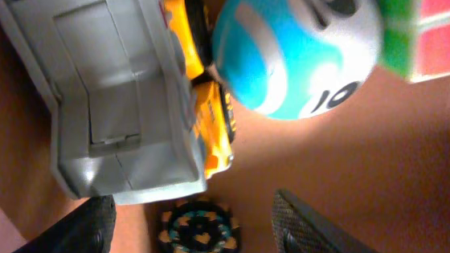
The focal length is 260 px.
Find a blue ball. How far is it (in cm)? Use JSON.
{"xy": [296, 38], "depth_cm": 7.6}
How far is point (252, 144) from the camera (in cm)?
16.1
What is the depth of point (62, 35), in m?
0.08
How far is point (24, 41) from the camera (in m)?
0.08
